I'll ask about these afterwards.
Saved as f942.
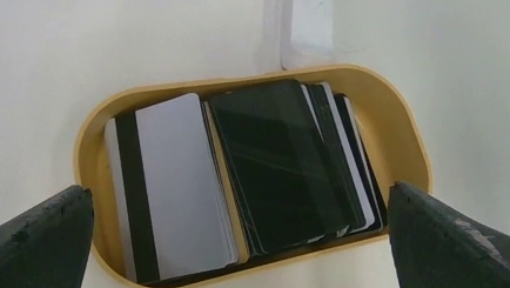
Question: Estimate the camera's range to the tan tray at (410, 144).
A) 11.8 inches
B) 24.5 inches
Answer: A) 11.8 inches

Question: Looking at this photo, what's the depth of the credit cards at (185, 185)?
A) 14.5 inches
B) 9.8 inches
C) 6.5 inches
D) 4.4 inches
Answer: B) 9.8 inches

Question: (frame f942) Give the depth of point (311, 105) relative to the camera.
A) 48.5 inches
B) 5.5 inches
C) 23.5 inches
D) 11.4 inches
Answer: D) 11.4 inches

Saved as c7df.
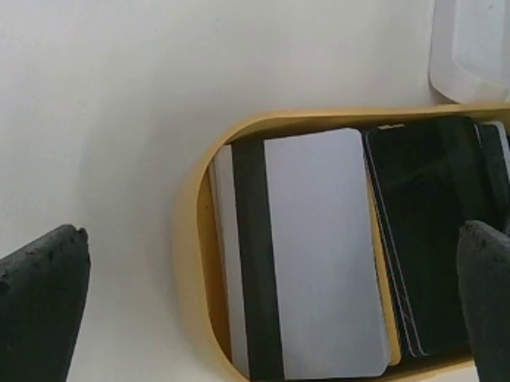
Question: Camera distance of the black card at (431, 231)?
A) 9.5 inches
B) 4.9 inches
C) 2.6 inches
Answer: A) 9.5 inches

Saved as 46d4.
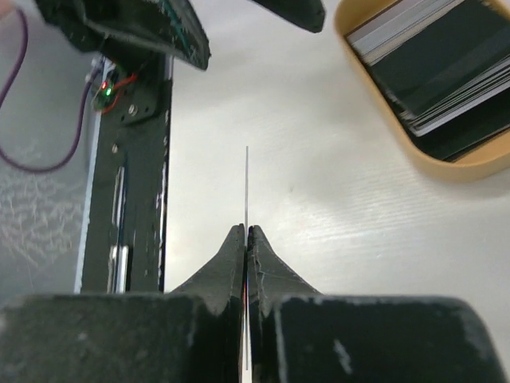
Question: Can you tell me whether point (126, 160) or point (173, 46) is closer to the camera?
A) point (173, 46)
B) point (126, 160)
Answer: A) point (173, 46)

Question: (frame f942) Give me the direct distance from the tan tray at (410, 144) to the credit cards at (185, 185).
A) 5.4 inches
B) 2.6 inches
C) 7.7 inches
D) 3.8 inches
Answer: A) 5.4 inches

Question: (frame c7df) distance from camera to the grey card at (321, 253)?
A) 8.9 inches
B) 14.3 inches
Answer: A) 8.9 inches

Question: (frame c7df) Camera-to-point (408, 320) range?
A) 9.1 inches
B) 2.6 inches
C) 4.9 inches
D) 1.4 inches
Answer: A) 9.1 inches

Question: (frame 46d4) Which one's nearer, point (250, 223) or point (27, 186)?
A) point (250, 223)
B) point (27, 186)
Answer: A) point (250, 223)

